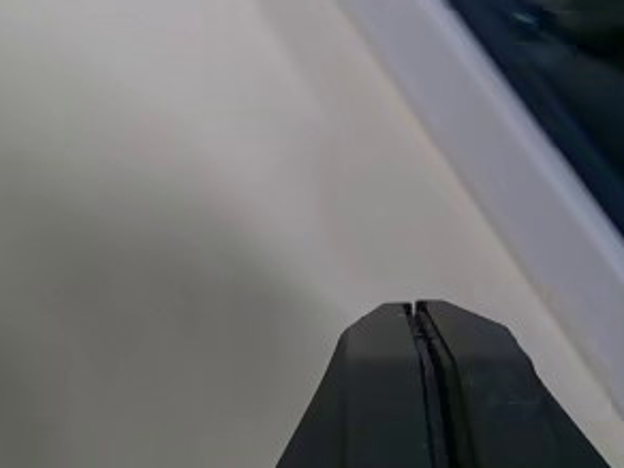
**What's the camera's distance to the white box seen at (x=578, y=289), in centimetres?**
Depth: 15.8 centimetres.

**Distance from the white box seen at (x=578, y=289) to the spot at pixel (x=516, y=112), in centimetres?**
About 3.6 centimetres.

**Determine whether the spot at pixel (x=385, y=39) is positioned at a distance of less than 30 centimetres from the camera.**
Yes

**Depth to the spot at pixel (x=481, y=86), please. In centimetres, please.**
Estimated at 16.7 centimetres.

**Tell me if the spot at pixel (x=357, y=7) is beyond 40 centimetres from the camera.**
No

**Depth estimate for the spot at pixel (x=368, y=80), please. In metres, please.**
Roughly 0.184 metres from the viewpoint.

